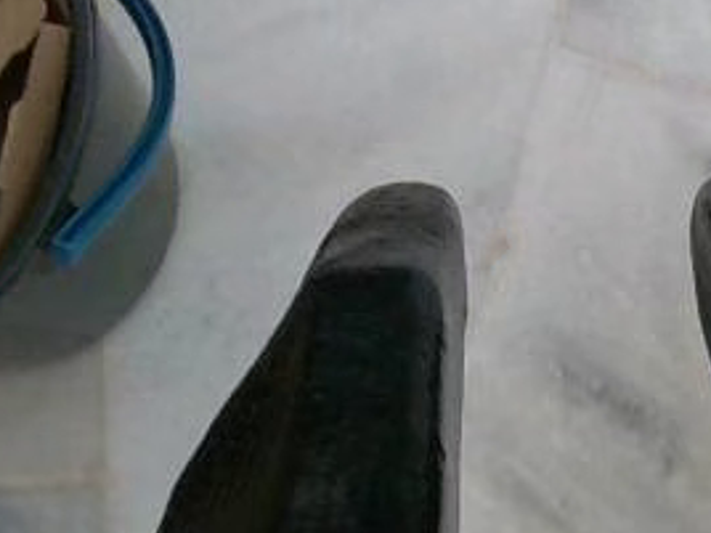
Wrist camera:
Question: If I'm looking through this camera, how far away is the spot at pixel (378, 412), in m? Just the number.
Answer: 0.063

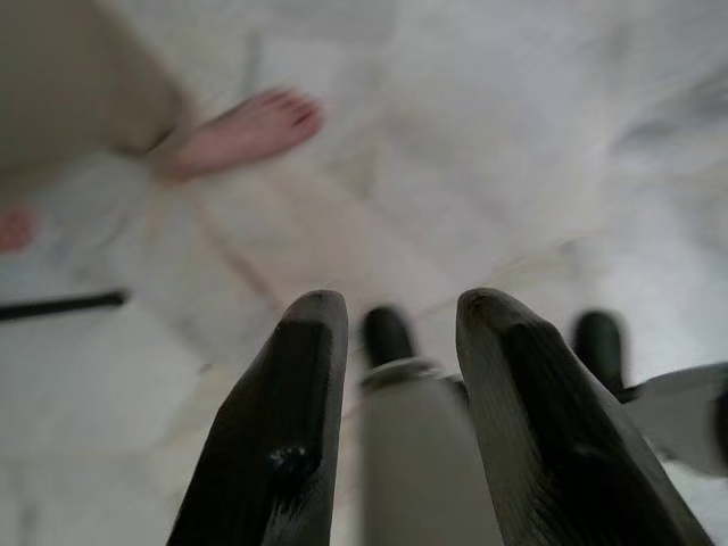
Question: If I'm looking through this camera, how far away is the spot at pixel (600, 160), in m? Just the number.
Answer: 0.656

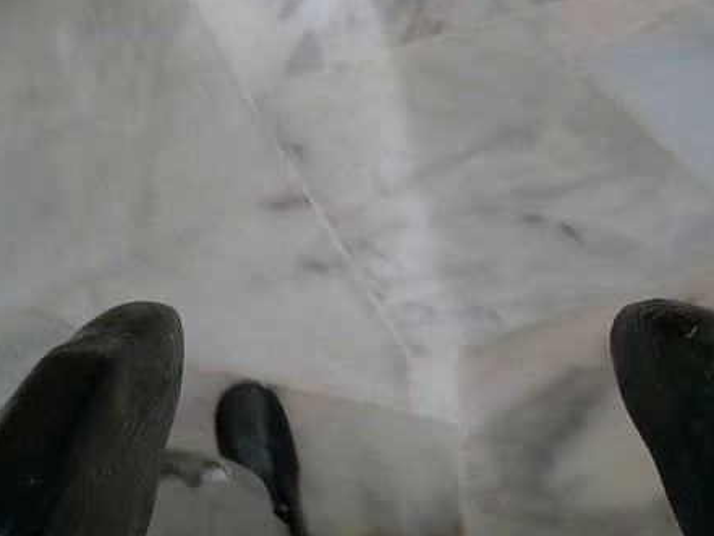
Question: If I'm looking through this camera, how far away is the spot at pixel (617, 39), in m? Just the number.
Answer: 0.729

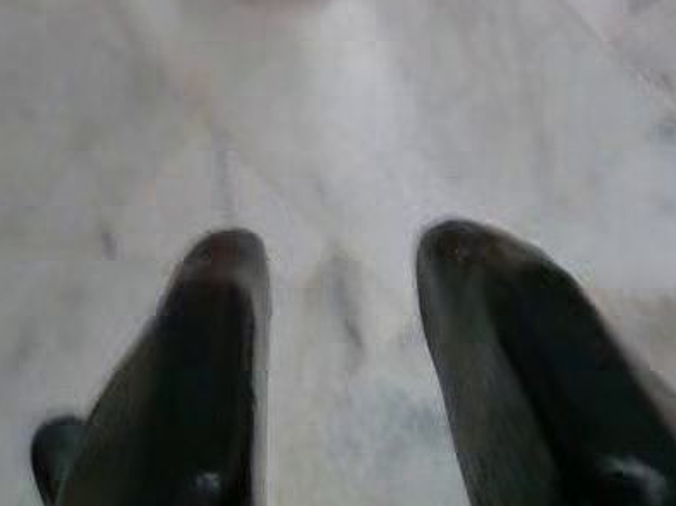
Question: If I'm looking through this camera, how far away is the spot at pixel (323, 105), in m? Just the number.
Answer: 0.771

